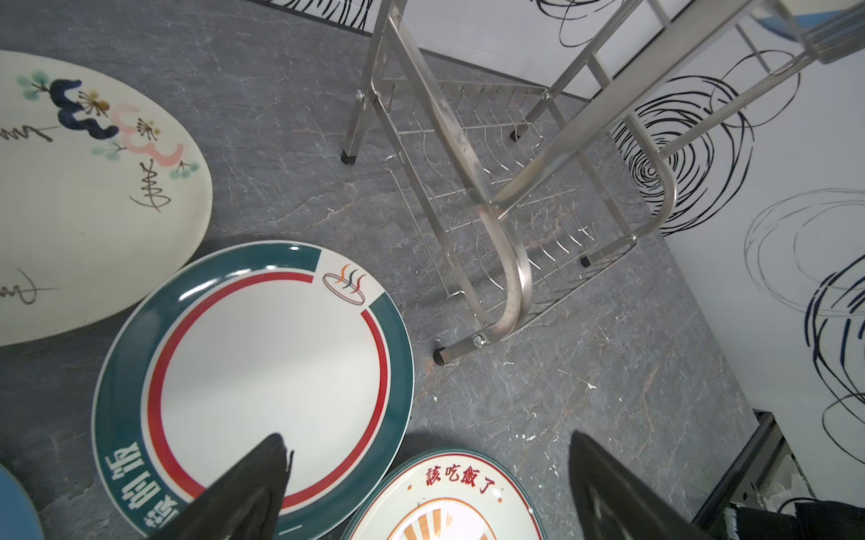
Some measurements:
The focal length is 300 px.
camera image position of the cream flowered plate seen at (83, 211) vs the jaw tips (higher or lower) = higher
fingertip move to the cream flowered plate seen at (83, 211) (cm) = left 24 / up 3 / forward 15
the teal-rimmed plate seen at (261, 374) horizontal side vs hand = left
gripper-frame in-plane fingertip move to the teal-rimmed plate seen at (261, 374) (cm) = left 12 / down 8
